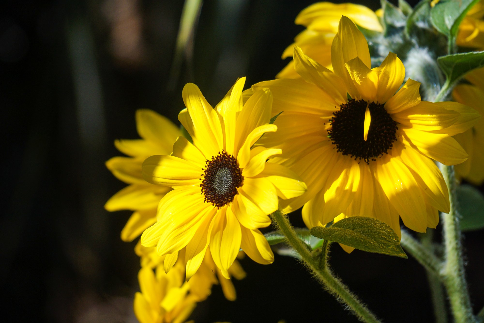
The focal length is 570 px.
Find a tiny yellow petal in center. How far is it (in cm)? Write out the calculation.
Position in the image: (366, 123)
Edge pixels: (365, 141), (367, 106)
Span in the image = √((367 - 365)² + (141 - 106)²) = 35 px
Physical span ≈ 1.6 cm
Depth = focal length · physical span / span in the image = 570 · 1.6 / 35 = 26.1 cm
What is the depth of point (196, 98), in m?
0.270
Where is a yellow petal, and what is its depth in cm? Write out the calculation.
Position in the image: (297, 96)
Edge pixels: (252, 86), (337, 105)
Span in the image = √((337 - 252)² + (105 - 86)²) = 87 px
Physical span ≈ 4.3 cm
Depth = focal length · physical span / span in the image = 570 · 4.3 / 87 = 28.2 cm
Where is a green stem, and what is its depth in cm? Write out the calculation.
Position in the image: (421, 253)
Edge pixels: (401, 234), (439, 272)
Span in the image = √((439 - 401)² + (272 - 234)²) = 54 px
Physical span ≈ 3.0 cm
Depth = focal length · physical span / span in the image = 570 · 3.0 / 54 = 31.7 cm
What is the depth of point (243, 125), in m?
0.259
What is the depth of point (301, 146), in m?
0.296
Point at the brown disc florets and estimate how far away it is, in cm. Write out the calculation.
Position in the image: (354, 130)
Edge pixels: (330, 123), (396, 138)
Span in the image = √((396 - 330)² + (138 - 123)²) = 68 px
Physical span ≈ 3.5 cm
Depth = focal length · physical span / span in the image = 570 · 3.5 / 68 = 29.3 cm
